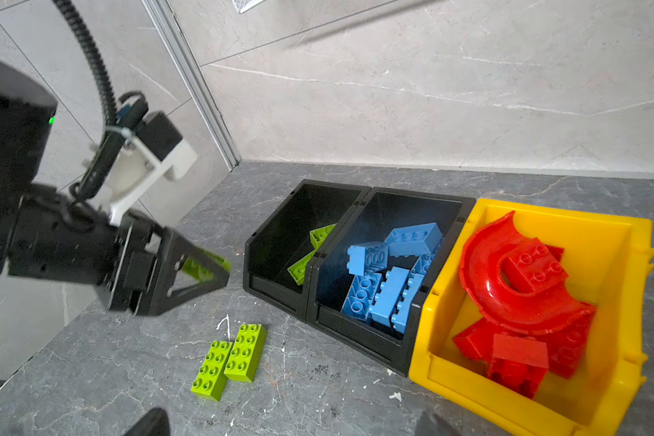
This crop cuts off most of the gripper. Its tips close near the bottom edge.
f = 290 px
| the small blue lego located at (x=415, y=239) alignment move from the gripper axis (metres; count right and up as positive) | (0.15, -0.05) |
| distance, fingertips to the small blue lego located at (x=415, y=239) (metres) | 0.30 |
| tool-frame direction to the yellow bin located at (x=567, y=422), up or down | down |
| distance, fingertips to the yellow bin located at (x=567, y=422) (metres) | 0.21 |
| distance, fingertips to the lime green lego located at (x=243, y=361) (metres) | 0.27 |
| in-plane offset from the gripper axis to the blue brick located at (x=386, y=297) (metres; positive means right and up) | (0.10, -0.09) |
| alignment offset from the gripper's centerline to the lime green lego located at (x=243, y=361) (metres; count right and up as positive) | (-0.06, -0.17) |
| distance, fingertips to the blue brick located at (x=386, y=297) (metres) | 0.24 |
